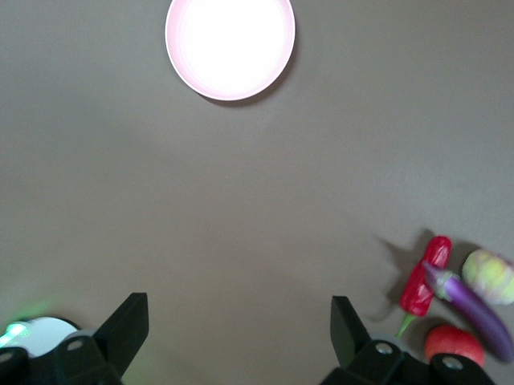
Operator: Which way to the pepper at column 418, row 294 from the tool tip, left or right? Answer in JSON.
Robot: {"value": "right"}
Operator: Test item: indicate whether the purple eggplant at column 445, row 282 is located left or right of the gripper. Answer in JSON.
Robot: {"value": "right"}
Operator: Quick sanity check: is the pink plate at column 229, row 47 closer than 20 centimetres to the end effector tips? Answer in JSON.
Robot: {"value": false}
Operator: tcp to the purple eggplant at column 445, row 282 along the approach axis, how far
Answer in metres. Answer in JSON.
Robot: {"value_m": 0.26}
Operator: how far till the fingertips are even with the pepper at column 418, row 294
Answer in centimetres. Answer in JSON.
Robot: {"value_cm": 30}
